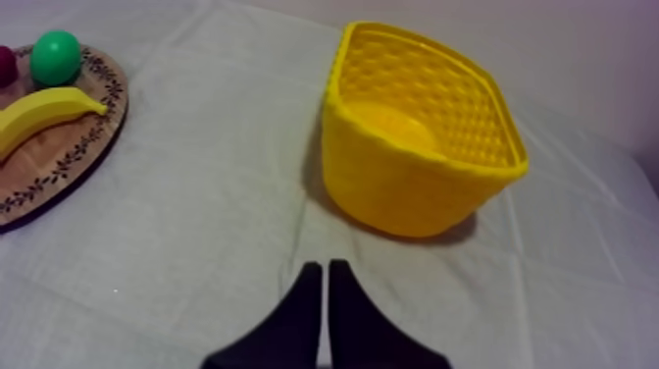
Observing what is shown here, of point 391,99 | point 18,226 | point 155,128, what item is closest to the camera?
point 18,226

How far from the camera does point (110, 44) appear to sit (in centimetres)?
41.9

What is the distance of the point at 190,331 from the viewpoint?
0.753 feet

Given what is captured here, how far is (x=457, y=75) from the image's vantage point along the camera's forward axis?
0.408 m

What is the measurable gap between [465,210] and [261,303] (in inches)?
6.89

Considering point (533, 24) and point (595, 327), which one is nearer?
point (595, 327)

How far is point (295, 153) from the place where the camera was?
37.4 cm

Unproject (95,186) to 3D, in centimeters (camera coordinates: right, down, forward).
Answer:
(-21.3, 0.1, 28.3)

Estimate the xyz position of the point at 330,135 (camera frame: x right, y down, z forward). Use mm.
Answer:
(-7, -36, 276)

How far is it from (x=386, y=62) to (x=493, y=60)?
0.936 feet

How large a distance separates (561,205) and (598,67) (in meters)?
0.327

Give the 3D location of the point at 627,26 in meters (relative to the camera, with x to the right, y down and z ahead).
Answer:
(0.511, -0.283, 0.494)

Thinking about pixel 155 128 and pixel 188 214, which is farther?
pixel 155 128

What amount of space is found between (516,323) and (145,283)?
308 millimetres

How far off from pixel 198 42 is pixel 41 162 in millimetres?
274

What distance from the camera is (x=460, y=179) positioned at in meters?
0.262

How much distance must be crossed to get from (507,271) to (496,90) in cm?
18.9

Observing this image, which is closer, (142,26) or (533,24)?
(142,26)

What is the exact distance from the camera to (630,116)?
1.980 ft

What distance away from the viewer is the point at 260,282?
271 mm

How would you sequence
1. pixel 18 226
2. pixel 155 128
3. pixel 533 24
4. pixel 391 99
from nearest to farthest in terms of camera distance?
pixel 18 226, pixel 155 128, pixel 391 99, pixel 533 24

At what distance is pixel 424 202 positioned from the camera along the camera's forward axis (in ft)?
0.937

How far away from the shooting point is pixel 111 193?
28.4 centimetres
